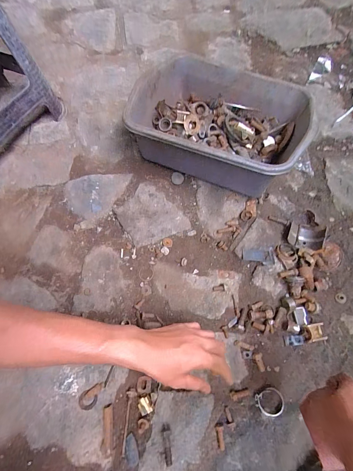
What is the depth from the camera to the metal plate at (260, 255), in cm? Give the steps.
Opposite edges: (241, 256), (274, 257)
Physical span across the view ≈ 6.2 cm
Span in pixels = √((274 − 241)² + (257 − 256)²) = 33 px
Focal length ≈ 250 px
Distance = focal length × physical span ÷ span in pixels = 250 × 6.2 ÷ 33 = 47.0 cm
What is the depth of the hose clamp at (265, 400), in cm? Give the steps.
Opposite edges: (269, 386), (269, 417)
Physical span across the view ≈ 4.8 cm
Span in pixels = 417 − 386 = 31 px
Distance = focal length × physical span ÷ span in pixels = 250 × 4.8 ÷ 31 = 38.7 cm
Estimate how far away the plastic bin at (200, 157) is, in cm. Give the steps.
Opposite edges: (132, 87), (306, 149)
Physical span across the view ≈ 39.1 cm
Span in pixels = √((306 − 132)² + (149 − 87)²) = 185 px
Distance = focal length × physical span ÷ span in pixels = 250 × 39.1 ÷ 185 = 52.8 cm
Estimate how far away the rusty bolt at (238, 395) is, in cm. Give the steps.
Opposite edges: (230, 396), (250, 393)
Physical span across the view ≈ 3.2 cm
Span in pixels = √((250 − 230)² + (396 − 393)²) = 20 px
Distance = focal length × physical span ÷ span in pixels = 250 × 3.2 ÷ 20 = 40.0 cm
